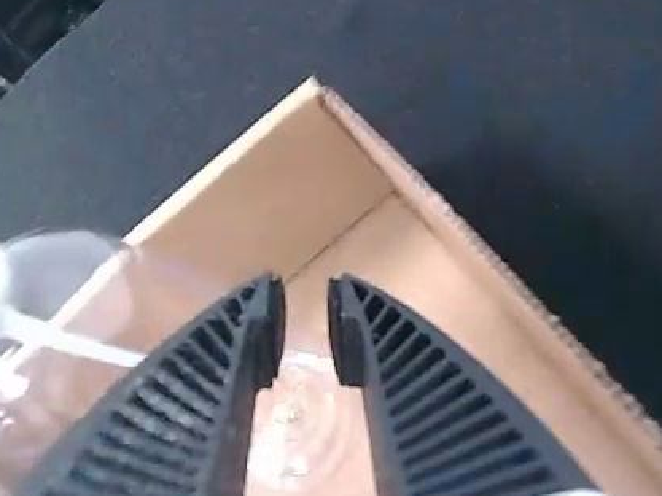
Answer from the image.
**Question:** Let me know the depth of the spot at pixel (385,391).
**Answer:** 0.10m

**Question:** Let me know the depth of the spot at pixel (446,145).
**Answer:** 0.20m

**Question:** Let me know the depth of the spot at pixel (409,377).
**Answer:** 0.11m

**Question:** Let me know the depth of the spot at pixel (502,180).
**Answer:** 0.19m

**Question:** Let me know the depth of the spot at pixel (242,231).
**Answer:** 0.18m

